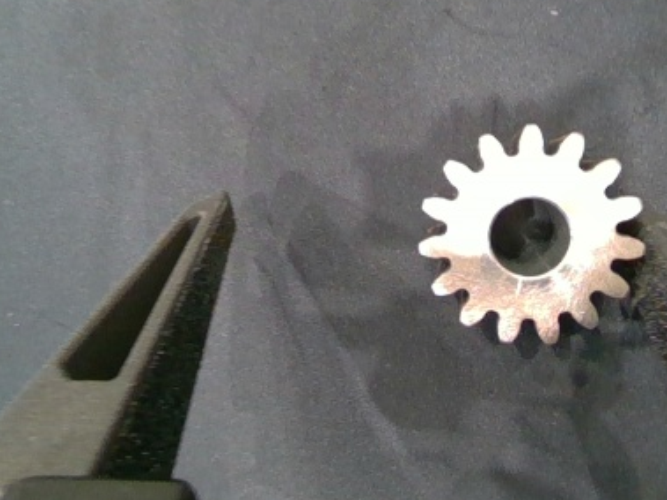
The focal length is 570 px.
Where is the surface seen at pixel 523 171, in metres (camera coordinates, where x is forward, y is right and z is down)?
(0.111, 0.038, -0.016)

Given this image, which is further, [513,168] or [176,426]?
[513,168]

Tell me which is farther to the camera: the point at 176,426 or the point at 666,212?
the point at 666,212

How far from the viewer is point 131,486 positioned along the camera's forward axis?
0.213ft

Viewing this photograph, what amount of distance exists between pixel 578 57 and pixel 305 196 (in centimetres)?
7.1

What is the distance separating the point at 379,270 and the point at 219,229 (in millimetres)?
44

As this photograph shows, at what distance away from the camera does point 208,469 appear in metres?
0.16

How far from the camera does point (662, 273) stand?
98mm

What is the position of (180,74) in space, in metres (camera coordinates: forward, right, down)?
(0.144, -0.038, -0.044)

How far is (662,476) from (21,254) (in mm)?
174

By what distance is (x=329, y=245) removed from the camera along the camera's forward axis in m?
0.14

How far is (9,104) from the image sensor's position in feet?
0.51

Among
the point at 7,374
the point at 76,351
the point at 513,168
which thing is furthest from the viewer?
the point at 7,374

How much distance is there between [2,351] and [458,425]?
0.13 m

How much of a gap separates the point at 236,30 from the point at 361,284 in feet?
0.23

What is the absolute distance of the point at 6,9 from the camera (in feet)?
0.50

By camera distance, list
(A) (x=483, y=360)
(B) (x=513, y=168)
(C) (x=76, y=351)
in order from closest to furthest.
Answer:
(C) (x=76, y=351) < (B) (x=513, y=168) < (A) (x=483, y=360)

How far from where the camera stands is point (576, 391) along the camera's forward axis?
0.13 meters

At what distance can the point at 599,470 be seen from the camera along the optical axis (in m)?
0.14

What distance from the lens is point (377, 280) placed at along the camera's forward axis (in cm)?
14.0

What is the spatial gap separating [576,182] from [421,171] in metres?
0.04

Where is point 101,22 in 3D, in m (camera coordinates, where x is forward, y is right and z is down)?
(0.147, -0.058, -0.058)

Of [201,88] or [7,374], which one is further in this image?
[7,374]
